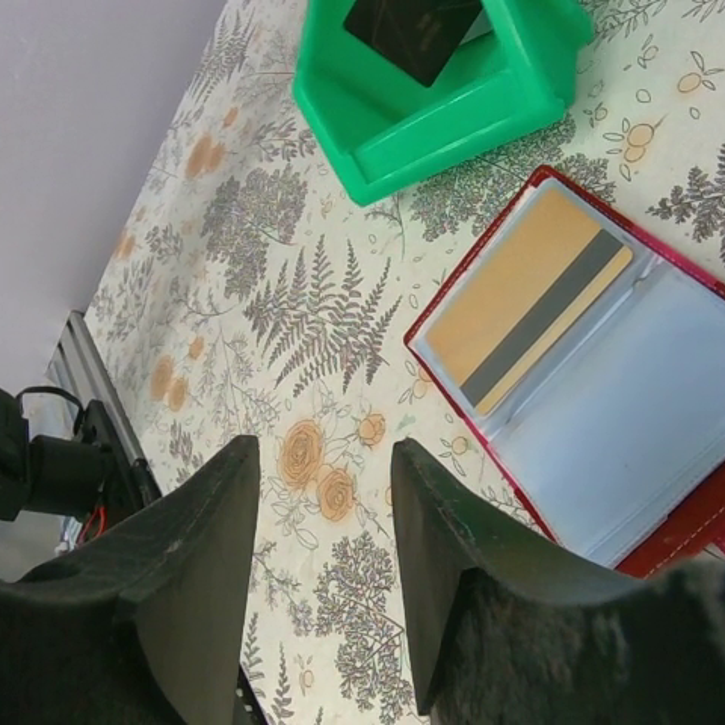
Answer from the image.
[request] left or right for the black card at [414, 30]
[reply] right
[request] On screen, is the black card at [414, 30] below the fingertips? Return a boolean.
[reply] False
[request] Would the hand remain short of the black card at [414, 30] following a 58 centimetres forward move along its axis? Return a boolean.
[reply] False
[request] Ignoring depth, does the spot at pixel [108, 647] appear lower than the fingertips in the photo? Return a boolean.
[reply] True
